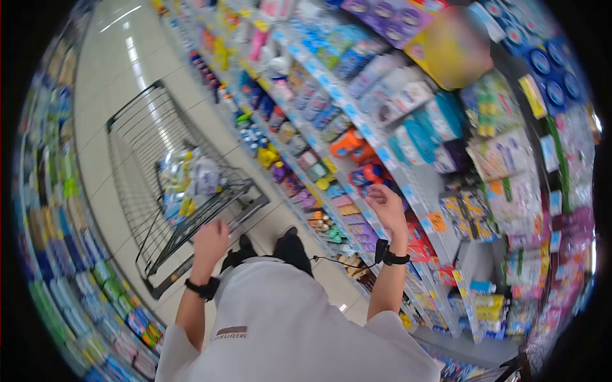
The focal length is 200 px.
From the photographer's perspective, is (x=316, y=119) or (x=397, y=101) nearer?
(x=397, y=101)

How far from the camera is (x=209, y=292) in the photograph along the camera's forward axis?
39.8 centimetres

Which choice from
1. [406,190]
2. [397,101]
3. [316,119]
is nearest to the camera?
[397,101]

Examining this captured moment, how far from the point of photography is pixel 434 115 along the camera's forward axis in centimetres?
45.6

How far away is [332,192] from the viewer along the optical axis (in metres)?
1.11

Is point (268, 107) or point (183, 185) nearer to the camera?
point (183, 185)

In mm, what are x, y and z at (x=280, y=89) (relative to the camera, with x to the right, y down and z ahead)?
(-132, -447, 786)

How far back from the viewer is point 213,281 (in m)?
0.42

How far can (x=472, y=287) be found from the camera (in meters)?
0.62

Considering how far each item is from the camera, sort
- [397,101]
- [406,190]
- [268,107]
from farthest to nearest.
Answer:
[268,107] → [406,190] → [397,101]

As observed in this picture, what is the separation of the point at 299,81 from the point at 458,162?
72.1 cm

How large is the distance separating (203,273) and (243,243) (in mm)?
1023

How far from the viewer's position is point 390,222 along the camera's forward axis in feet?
1.55

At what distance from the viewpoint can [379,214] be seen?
49.5 centimetres

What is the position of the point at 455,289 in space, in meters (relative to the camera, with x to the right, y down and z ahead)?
(0.933, 0.644, 0.870)

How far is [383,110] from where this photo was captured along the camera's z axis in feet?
1.73

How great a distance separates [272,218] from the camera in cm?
146.3

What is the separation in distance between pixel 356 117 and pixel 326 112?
0.19m

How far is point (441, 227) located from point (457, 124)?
0.37 m

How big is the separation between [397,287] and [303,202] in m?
0.91

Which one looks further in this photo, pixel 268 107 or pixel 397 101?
pixel 268 107

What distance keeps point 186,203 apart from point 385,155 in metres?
0.93

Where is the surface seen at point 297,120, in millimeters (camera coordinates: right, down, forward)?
(-54, -312, 843)
